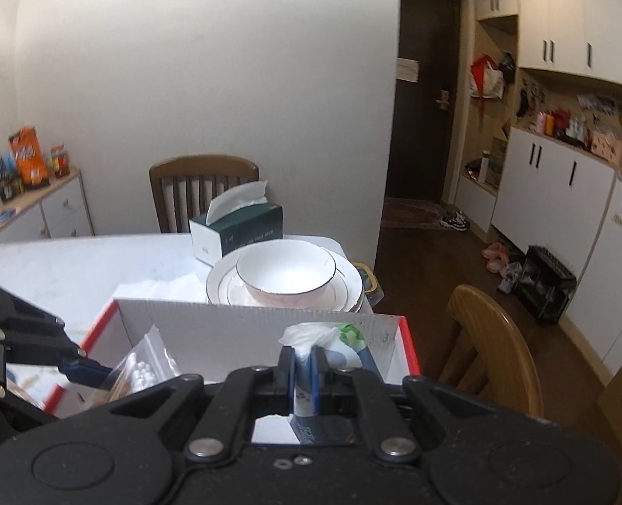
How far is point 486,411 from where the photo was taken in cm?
6.6

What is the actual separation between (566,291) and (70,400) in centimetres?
207.3

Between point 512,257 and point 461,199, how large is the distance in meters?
0.894

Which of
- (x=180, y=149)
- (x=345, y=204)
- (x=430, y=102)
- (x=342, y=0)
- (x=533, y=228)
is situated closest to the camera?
(x=342, y=0)

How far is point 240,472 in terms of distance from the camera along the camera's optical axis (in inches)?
1.83

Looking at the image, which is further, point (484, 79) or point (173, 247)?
point (484, 79)

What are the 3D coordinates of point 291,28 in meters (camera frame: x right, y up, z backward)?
(-0.062, 0.801, -0.959)

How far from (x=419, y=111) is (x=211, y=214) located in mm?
2665

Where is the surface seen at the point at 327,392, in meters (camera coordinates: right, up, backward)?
(0.005, -0.042, -0.091)

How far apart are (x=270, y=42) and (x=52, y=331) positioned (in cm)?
114.9

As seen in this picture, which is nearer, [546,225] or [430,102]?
[546,225]

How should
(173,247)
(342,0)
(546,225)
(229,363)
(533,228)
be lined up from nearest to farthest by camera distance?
(229,363)
(173,247)
(342,0)
(546,225)
(533,228)

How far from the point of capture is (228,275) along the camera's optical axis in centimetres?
43.5

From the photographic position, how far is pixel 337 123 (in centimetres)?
115.1

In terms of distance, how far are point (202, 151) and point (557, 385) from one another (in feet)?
6.242

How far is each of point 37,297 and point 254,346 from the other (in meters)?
0.456

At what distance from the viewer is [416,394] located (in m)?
0.078

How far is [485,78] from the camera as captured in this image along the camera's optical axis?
85.93 inches

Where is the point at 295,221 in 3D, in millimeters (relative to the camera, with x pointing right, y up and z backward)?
(-62, 127, -1333)

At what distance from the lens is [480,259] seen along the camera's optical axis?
7.112ft

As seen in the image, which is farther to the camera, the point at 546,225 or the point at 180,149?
the point at 546,225

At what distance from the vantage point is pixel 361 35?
98.5 cm

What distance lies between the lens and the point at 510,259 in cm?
203.1
